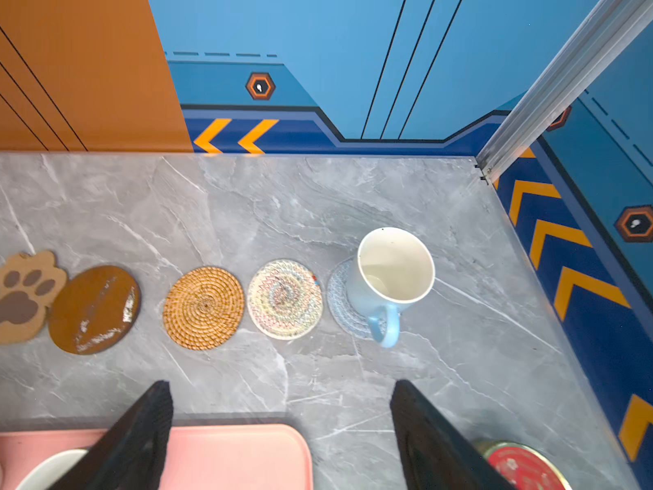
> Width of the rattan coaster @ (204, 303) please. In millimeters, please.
approximately 105 mm
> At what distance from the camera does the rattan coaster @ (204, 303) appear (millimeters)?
approximately 374 mm
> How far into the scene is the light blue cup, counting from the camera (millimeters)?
approximately 337 mm
